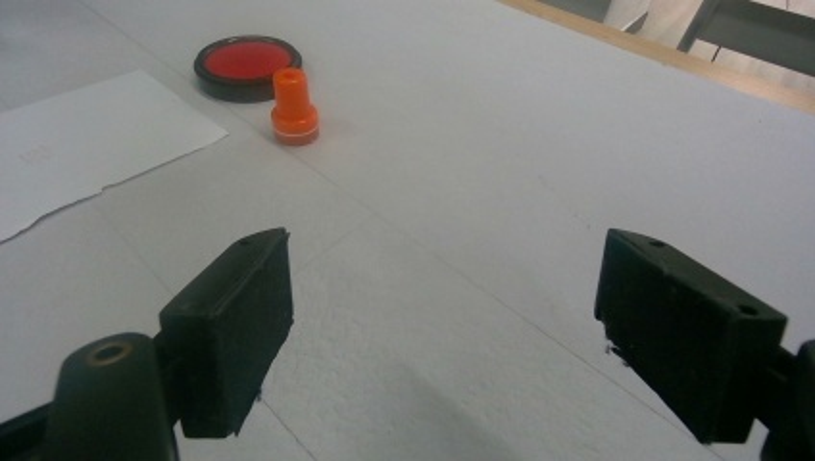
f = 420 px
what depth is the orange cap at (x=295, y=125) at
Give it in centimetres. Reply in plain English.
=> Along the camera's viewing axis, the orange cap at (x=295, y=125) is 23.0 cm out.
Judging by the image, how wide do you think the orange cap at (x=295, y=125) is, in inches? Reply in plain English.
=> From the image, the width of the orange cap at (x=295, y=125) is estimated at 0.8 in.
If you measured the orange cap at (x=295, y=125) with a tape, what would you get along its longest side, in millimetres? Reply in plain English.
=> The longest visible dimension of the orange cap at (x=295, y=125) is 41 mm.
